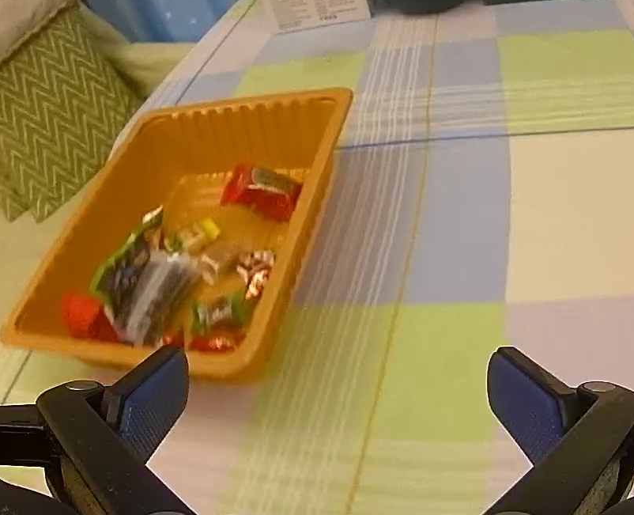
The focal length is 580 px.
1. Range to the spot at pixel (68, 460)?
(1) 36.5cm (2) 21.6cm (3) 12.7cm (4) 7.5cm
4
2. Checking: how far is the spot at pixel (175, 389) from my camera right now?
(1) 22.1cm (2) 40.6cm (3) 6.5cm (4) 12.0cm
4
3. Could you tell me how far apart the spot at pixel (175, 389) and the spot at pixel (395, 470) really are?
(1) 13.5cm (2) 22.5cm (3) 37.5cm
2
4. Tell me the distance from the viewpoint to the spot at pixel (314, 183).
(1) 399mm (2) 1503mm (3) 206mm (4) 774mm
1
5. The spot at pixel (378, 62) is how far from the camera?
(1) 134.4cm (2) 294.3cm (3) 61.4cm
3
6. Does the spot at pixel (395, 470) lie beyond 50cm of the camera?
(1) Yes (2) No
2
